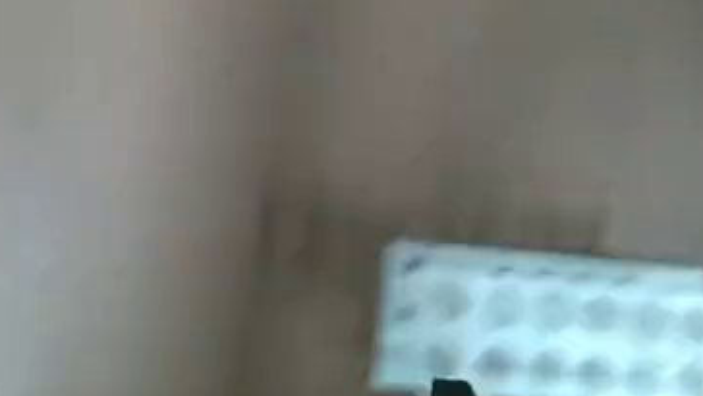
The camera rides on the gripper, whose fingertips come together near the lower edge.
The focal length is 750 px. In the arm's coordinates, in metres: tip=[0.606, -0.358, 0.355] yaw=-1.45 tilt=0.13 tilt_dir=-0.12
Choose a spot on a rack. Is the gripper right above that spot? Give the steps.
Rack: at (590, 339)
Where the gripper would land: (235, 222)
Offset right in the picture ≈ 0.214 m
Offset up in the picture ≈ -0.066 m
Picture right, in the arm's axes = (cos(yaw), sin(yaw)) = (cos(-1.45), sin(-1.45)) = (0.121, -0.993)
Picture up, in the arm's axes = (-sin(yaw), cos(yaw)) = (0.993, 0.121)
Move = offset right * picture right + offset up * picture up = 0.214 * (0.121, -0.993) + (-0.066) * (0.993, 0.121) = (-0.040, -0.220) m
New position = tip + move = (0.606, -0.358) + (-0.040, -0.220) = (0.566, -0.578) m
Length of the move = sqrt((-0.040)^2 + (-0.220)^2) = 0.224 m
Lined up (within 0.02 m)? 0.224 >= 0.02, so no
